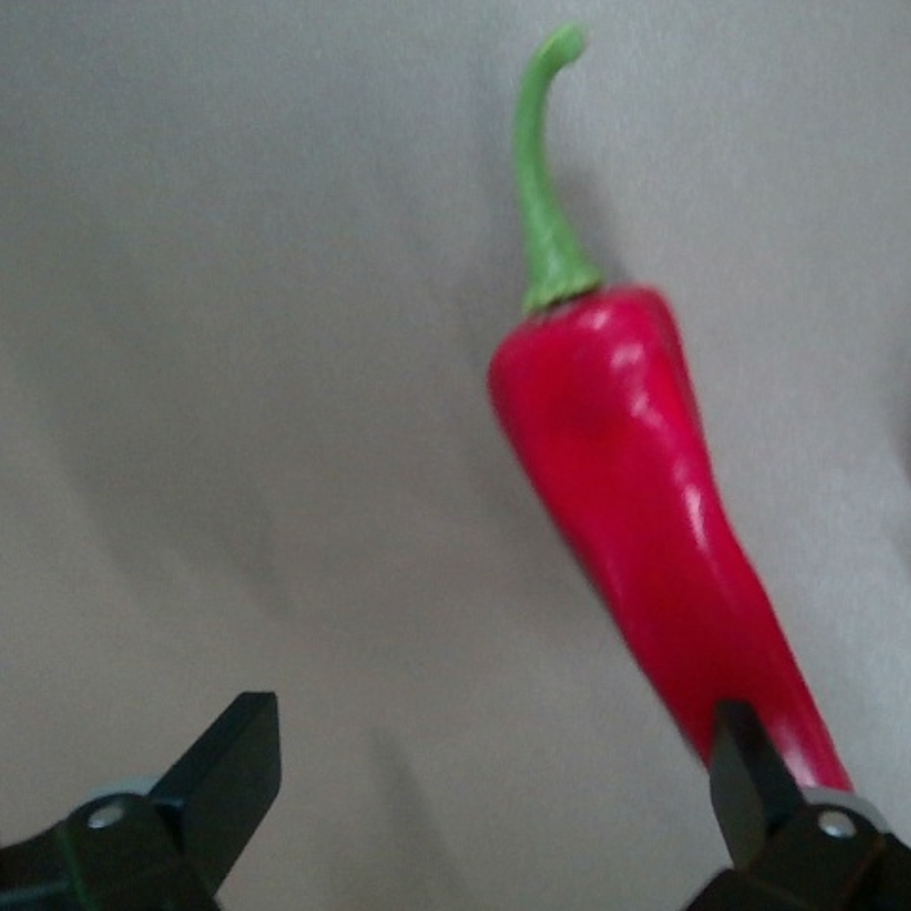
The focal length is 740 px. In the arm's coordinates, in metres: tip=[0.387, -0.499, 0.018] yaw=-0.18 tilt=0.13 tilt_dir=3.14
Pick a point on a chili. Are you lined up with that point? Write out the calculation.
Chili: at (636, 484)
Going straight down, the gripper lands at: (514, 697)
Error right in the image ≈ 0.031 m
Error up in the image ≈ 0.059 m
Image right, in the arm's axes = (cos(yaw), sin(yaw)) = (cos(-0.18), sin(-0.18)) = (0.984, -0.179)
Image up, in the arm's axes = (-sin(yaw), cos(yaw)) = (0.179, 0.984)
Move = error right * image right + error up * image up = 0.031 * (0.984, -0.179) + 0.059 * (0.179, 0.984) = (0.041, 0.053) m
Goal = tip + move = (0.387, -0.499) + (0.041, 0.053) = (0.428, -0.446) m
Distance to move = sqrt(0.041^2 + 0.053^2) = 0.067 m
Lined up (within 0.02 m)? 0.067 >= 0.02, so no
